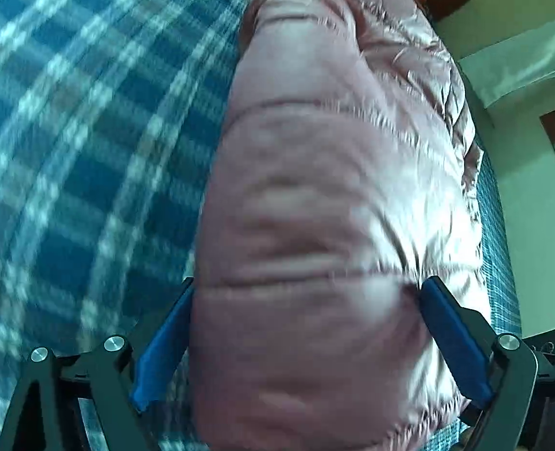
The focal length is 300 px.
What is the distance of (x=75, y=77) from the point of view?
0.10 m

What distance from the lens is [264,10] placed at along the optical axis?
0.447ft

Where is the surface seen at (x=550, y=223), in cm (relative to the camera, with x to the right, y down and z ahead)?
(84.9, 1.2, 64.9)

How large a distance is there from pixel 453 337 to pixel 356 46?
5.70 inches

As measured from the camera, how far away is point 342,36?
0.13 m

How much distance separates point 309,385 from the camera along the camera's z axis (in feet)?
0.27

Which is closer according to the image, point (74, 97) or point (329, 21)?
point (74, 97)

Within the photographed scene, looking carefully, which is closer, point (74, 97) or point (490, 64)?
point (74, 97)

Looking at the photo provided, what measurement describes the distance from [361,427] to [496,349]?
4.7 centimetres

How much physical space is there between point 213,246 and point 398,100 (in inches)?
4.69

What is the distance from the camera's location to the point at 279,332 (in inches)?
3.40

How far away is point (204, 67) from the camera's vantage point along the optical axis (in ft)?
0.52

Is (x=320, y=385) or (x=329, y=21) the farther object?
(x=329, y=21)

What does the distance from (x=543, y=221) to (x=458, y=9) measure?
142.7 centimetres

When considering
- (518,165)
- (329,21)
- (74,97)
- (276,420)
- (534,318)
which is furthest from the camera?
(518,165)

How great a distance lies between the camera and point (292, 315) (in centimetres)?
8.7

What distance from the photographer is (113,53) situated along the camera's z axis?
119mm

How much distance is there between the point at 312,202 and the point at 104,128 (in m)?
0.10

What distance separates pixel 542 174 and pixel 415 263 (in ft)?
3.38

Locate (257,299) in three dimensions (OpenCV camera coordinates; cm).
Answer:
(-0.6, 2.3, 9.0)

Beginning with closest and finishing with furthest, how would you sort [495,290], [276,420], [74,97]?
[276,420] → [74,97] → [495,290]

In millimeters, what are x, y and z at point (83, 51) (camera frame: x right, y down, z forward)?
(-101, -83, 108)

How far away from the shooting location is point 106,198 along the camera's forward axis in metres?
0.11
